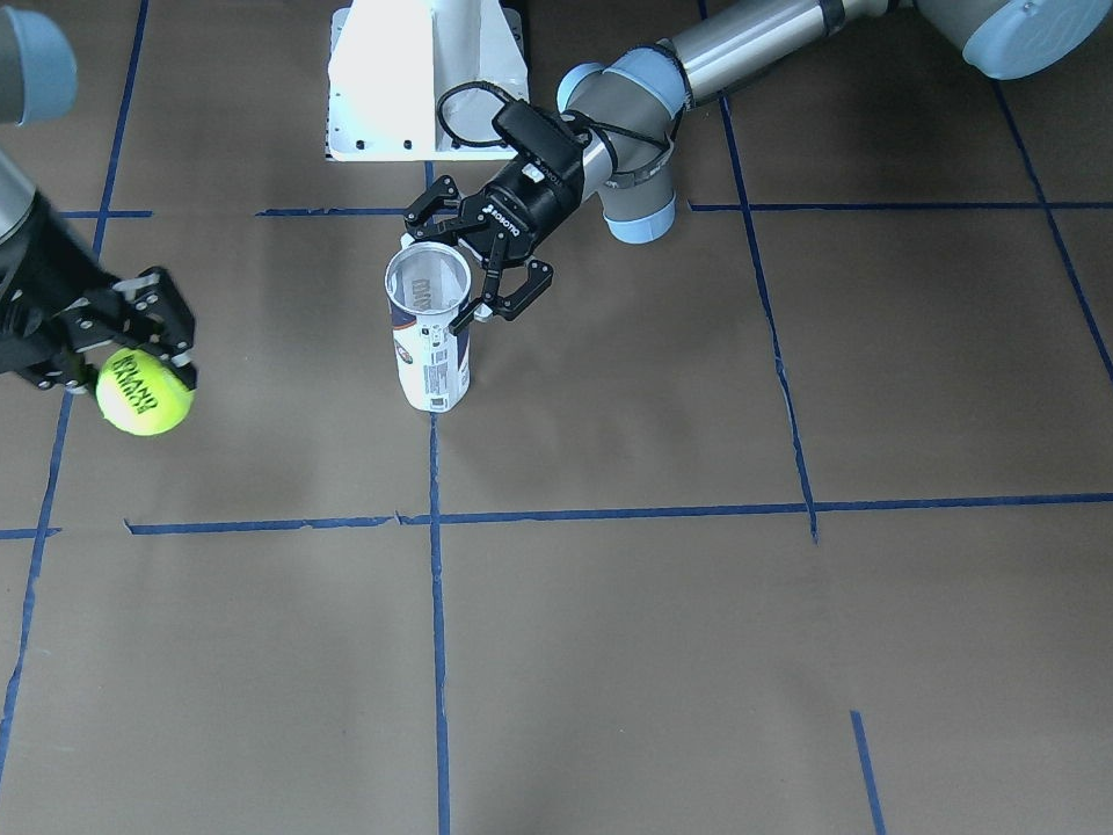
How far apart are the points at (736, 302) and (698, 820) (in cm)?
57.0
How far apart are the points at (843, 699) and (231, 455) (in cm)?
66.6
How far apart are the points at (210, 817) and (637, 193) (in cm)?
71.6
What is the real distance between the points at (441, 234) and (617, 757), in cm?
51.3
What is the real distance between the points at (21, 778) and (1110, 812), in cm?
100.6
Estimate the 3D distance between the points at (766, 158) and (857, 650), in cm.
63.5
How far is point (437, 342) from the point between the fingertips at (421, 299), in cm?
4.2
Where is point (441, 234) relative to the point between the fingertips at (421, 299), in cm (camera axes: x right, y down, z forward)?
1.8, -6.1, 0.7
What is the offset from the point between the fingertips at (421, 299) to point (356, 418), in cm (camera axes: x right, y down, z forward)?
-8.4, 10.7, 15.0
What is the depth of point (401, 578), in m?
0.811
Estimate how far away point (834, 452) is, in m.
0.886
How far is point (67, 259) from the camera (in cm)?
50.7
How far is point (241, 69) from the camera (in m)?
1.078
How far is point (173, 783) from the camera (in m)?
0.725
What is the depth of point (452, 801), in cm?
72.6
